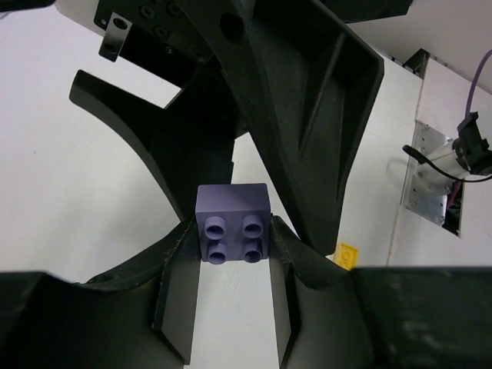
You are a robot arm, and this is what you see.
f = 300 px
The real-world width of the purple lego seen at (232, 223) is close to 30 mm.
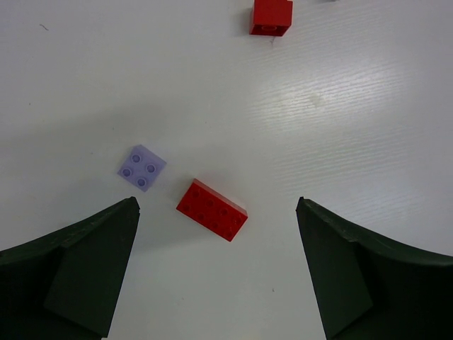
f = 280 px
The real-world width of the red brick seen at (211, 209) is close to 35 mm.
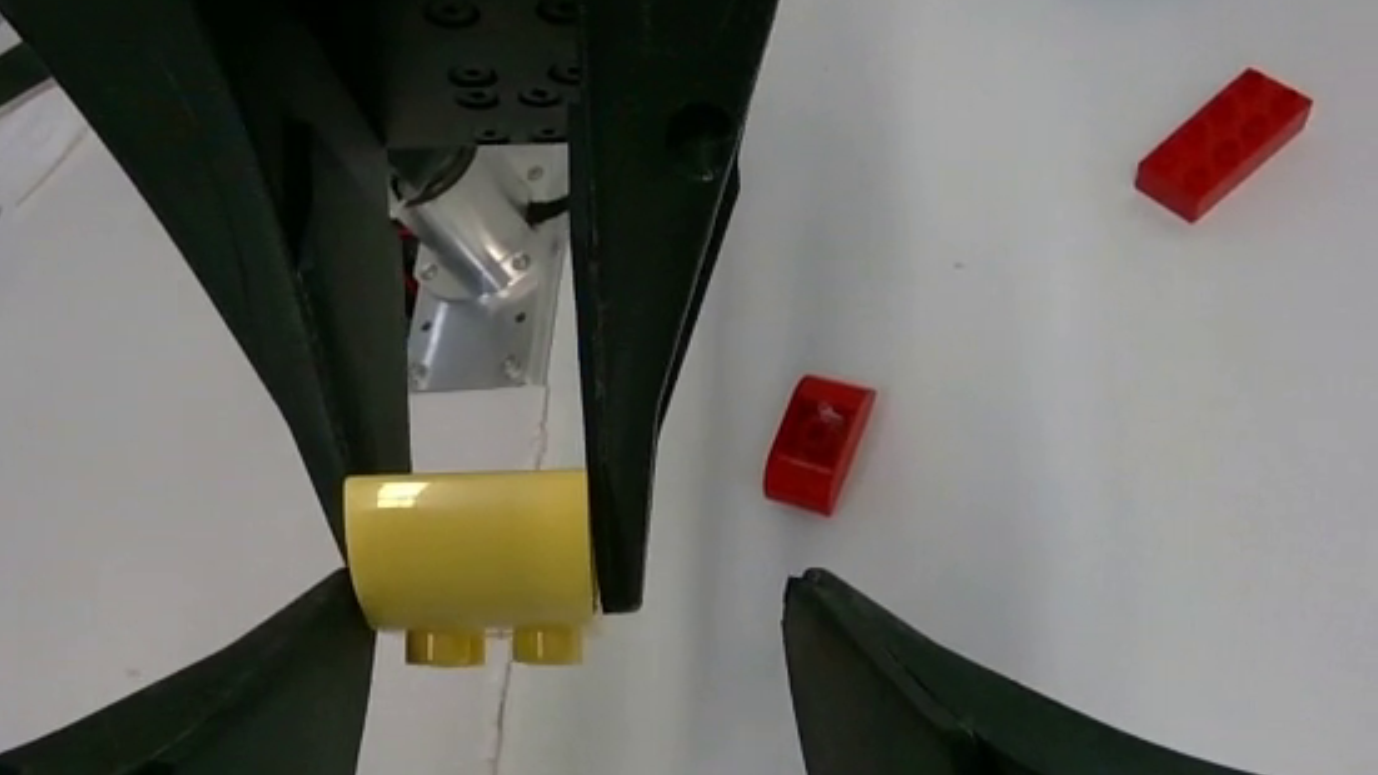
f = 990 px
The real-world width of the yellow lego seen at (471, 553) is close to 32 mm.
